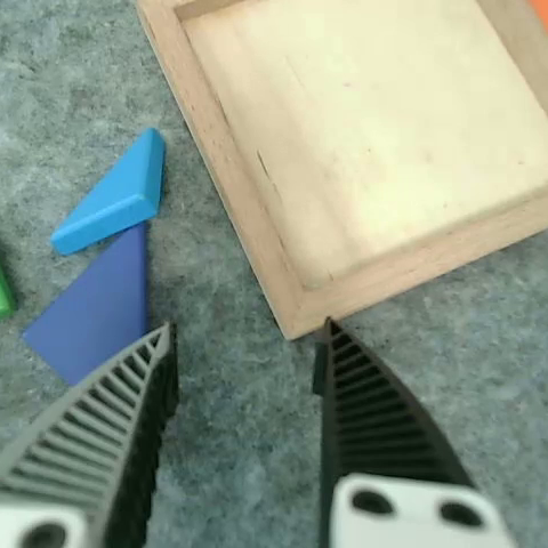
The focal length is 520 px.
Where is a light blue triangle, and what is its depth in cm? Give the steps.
Location: (113, 204)
Edges: (81, 249), (165, 155)
Apparent span = √((165 − 81)² + (249 − 155)²) = 126 px
Actual span ≈ 3.9 cm
Depth = focal length × actual span / apparent span = 520 × 3.9 / 126 = 16.1 cm
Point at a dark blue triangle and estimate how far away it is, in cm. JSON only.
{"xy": [96, 309], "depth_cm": 14.6}
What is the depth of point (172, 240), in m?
0.16
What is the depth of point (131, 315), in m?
0.15
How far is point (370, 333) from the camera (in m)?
0.16
